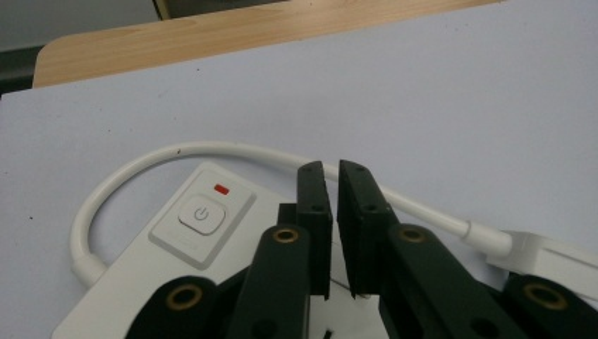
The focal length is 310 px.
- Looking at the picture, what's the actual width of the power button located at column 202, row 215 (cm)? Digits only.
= 1.7
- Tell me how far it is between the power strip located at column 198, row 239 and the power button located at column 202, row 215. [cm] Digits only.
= 1.0
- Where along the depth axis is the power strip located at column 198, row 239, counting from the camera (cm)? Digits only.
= 12.1
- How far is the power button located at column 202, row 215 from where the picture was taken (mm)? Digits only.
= 126
